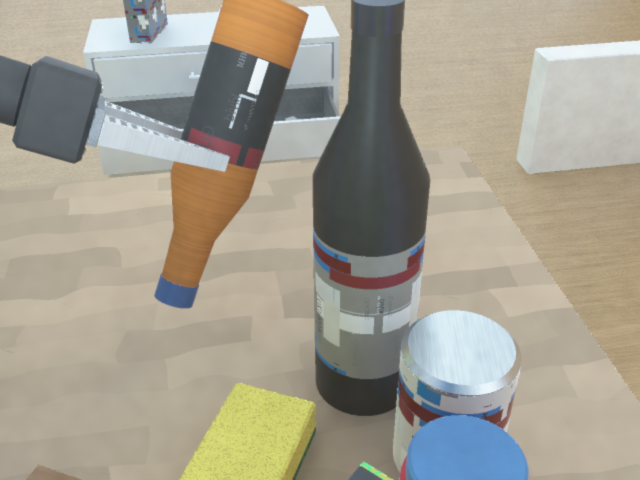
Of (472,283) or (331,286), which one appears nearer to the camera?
(331,286)

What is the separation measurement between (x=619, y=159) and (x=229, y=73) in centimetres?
247.5

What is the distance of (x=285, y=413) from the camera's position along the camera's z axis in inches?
20.01

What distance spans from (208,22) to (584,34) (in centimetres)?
246.4

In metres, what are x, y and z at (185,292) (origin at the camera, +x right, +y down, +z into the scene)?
(-0.100, 0.039, 0.538)

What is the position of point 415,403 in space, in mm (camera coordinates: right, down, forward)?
(59, 101, 447)

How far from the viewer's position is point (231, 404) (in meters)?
0.515

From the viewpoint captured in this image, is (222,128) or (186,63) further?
(186,63)

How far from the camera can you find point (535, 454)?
51.7 centimetres

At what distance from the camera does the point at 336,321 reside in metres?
0.500

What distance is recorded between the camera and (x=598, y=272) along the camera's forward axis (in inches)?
85.56

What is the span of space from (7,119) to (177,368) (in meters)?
0.233

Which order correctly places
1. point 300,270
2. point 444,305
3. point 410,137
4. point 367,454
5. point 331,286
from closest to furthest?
point 410,137, point 331,286, point 367,454, point 444,305, point 300,270

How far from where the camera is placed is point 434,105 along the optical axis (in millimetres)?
3116

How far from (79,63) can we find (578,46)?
2.310m

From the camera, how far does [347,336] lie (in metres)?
0.502

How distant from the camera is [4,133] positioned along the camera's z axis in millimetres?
2934
